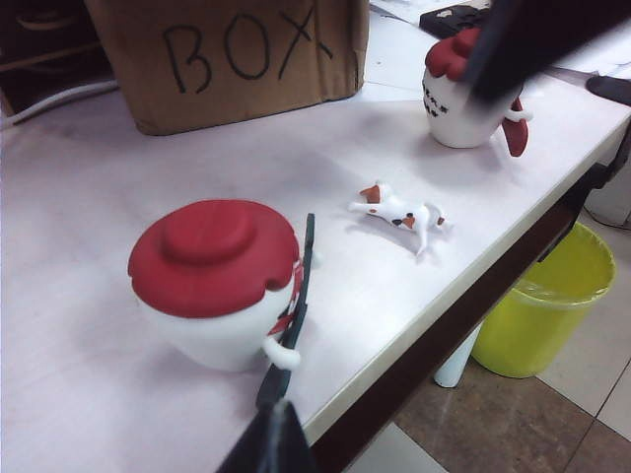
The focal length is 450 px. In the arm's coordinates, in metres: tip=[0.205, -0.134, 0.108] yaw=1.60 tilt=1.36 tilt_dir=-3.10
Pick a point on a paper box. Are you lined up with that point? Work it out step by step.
Paper box: pixel (195, 63)
Spot straight below the gripper: below the picture
Error right in the picture ≈ -0.088 m
Error up in the picture ≈ 0.279 m
Picture right, in the arm's axes = (cos(yaw), sin(yaw)) = (cos(1.60), sin(1.60)) = (-0.029, 1.000)
Picture up, in the arm's axes = (-sin(yaw), cos(yaw)) = (-1.000, -0.029)
Move = error right × picture right + error up × picture up = -0.088 × (-0.029, 1.000) + 0.279 × (-1.000, -0.029) = (-0.276, -0.096) m
Target = tip + move = (0.205, -0.134) + (-0.276, -0.096) = (-0.071, -0.230) m
Length of the move = √((-0.276)² + (-0.096)²) = 0.292 m
Lined up (within 0.02 m)? 0.292 ≥ 0.02, so no
